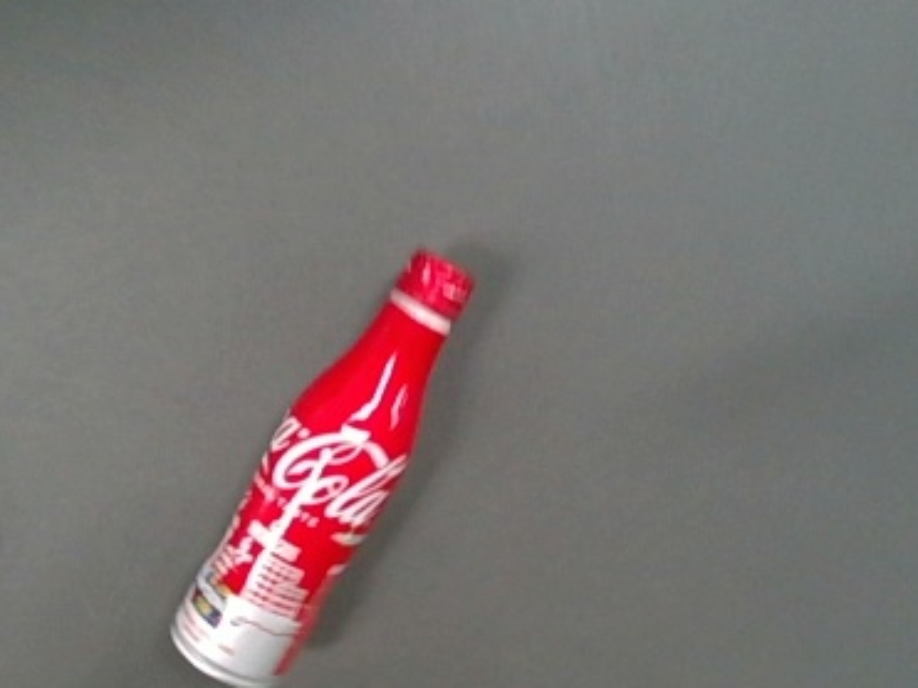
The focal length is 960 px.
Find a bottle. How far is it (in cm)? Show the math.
Location: (332, 466)
Endpoints: (209, 675), (450, 262)
Apparent size = sqrt((450 - 209)^2 + (675 - 262)^2) = 478 px
Actual size ≈ 18.7 cm
Depth = focal length * actual size / apparent size = 960 * 18.7 / 478 = 37.6 cm
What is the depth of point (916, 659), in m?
0.435
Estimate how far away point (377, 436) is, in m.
0.352
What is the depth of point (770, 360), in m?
0.401
